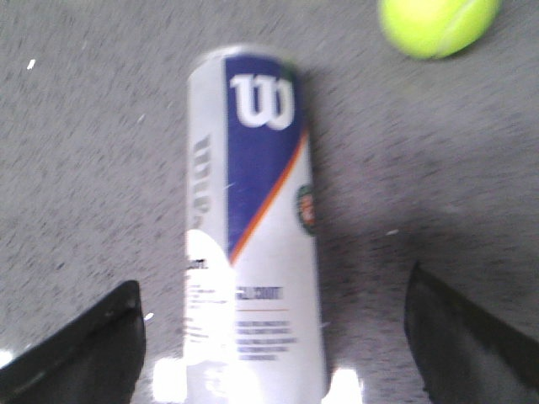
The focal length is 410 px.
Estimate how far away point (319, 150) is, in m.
0.294
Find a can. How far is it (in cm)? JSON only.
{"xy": [253, 351], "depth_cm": 20.3}
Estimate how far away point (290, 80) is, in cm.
24.7
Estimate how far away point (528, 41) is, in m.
0.284
